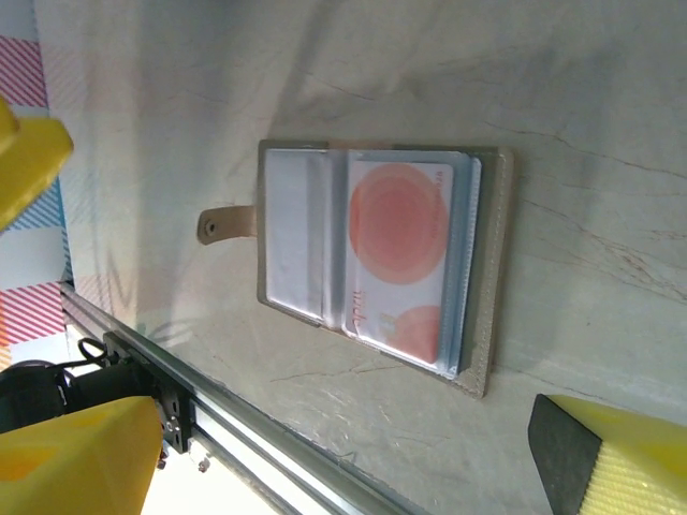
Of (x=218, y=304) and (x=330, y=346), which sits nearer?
(x=330, y=346)

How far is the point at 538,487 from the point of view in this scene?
0.173m

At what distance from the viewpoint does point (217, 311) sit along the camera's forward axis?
0.332m

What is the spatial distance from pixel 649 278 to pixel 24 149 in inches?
9.68

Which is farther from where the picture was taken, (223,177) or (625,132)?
(223,177)

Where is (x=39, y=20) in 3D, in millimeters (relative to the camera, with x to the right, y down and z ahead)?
(-376, -299, 526)

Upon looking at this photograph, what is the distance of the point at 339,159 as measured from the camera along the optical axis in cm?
20.8

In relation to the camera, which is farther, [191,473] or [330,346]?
[191,473]

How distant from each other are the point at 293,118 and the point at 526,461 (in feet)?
0.667

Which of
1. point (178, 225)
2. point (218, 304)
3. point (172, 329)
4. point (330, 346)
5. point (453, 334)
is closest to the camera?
point (453, 334)

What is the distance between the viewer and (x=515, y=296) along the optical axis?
6.52 inches

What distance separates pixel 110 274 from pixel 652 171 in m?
0.519

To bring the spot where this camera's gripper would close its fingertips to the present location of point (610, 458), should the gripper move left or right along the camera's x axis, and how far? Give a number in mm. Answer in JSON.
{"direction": "right", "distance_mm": 42}

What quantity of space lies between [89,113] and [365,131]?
39.3cm

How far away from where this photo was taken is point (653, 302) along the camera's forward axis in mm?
135

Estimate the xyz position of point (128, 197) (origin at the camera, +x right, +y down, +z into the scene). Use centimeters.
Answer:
(-21.0, -6.1, 41.9)

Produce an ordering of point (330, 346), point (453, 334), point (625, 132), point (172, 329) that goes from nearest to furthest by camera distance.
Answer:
point (625, 132)
point (453, 334)
point (330, 346)
point (172, 329)

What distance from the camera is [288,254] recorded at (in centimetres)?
24.8

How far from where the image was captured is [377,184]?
0.628ft

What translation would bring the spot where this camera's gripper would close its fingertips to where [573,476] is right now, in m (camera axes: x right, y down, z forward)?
(0.042, 0.005, -0.016)

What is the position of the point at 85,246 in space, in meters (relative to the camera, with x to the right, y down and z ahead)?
(-0.328, -0.017, 0.542)

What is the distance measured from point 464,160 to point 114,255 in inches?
17.06

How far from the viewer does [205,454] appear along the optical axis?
1.279 ft

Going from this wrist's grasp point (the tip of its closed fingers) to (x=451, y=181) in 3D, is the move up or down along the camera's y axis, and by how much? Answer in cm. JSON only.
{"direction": "up", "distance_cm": 6.5}

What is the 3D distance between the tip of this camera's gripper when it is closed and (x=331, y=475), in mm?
201

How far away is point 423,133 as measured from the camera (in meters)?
0.183

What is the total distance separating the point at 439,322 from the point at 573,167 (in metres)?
0.078
